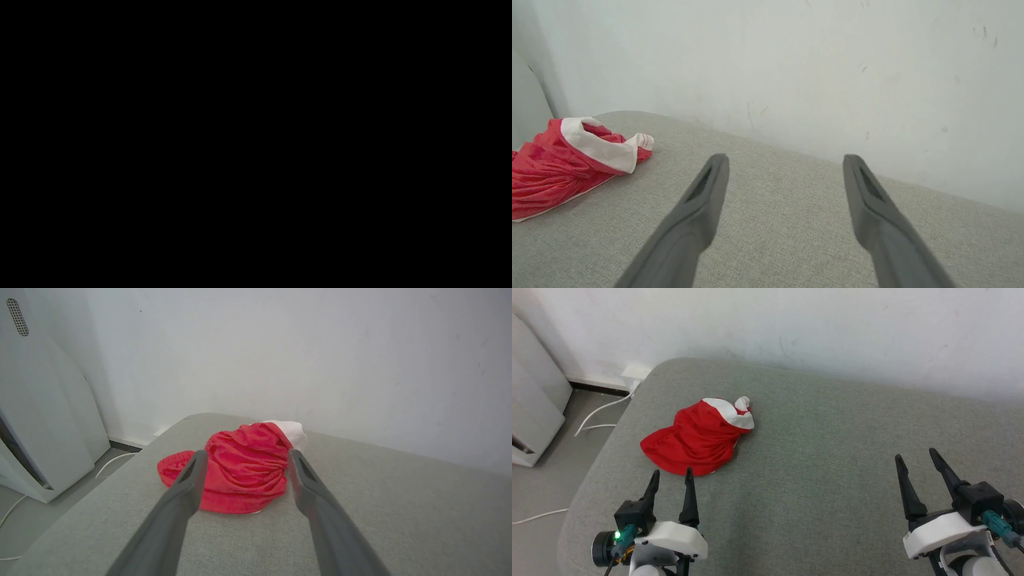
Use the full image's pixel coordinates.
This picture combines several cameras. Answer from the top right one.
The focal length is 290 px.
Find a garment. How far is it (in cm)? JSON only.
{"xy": [543, 171], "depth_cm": 31.7}
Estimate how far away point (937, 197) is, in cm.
40.1
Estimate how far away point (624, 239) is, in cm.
28.7
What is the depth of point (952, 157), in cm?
50.9
